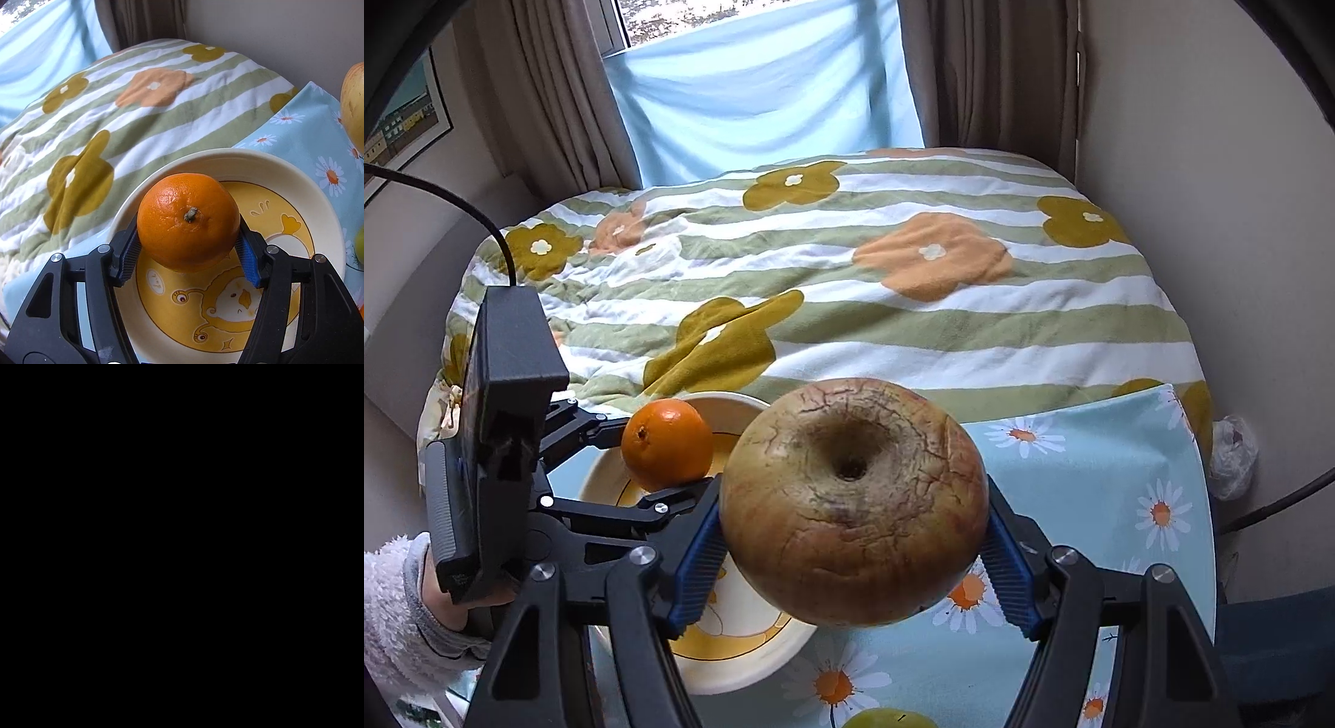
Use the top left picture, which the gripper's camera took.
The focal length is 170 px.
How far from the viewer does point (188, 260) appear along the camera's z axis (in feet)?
0.25

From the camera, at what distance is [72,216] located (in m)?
0.34

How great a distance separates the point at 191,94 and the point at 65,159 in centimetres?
44.2

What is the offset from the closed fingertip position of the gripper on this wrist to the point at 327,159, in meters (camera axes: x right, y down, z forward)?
(0.190, -0.053, 0.036)

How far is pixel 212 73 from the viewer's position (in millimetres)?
543

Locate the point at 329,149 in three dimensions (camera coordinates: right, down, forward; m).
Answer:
(0.210, -0.043, 0.176)

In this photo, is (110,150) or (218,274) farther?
(110,150)

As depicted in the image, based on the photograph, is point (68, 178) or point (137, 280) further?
point (68, 178)

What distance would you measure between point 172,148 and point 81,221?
0.28 m

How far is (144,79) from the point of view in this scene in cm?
55.5

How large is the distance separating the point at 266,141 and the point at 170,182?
0.513 feet

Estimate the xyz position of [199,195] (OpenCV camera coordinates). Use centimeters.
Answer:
(0.8, 0.6, 8.3)

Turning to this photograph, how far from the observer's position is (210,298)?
11.4 cm

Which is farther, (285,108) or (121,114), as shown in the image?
(121,114)

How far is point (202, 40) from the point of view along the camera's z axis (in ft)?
2.79

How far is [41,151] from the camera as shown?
45.6 centimetres

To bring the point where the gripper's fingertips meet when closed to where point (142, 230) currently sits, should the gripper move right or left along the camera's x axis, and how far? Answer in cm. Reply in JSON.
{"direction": "left", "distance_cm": 2.6}

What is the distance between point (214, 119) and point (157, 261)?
43.7 cm

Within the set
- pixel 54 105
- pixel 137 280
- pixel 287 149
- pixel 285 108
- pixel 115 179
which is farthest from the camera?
pixel 54 105

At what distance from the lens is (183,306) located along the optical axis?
113 mm

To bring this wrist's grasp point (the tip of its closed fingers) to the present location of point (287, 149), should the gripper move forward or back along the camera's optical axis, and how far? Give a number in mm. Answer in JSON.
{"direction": "forward", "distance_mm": 47}

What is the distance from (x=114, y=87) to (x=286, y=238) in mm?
697

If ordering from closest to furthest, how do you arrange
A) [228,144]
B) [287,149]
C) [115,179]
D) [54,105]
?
1. [287,149]
2. [115,179]
3. [228,144]
4. [54,105]

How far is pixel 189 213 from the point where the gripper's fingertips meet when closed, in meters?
0.06

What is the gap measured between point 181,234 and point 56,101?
32.59 inches

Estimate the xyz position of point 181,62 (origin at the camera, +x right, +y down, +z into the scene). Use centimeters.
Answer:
(-0.8, -51.4, 61.7)

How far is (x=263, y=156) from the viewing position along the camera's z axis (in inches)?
5.35
